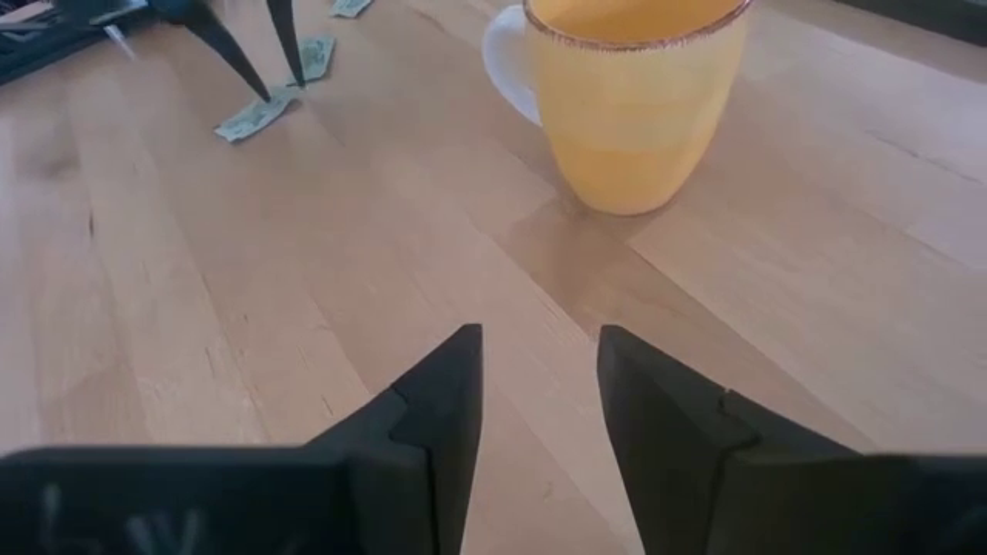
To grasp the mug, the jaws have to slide right.
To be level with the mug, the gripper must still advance 9.6 centimetres.
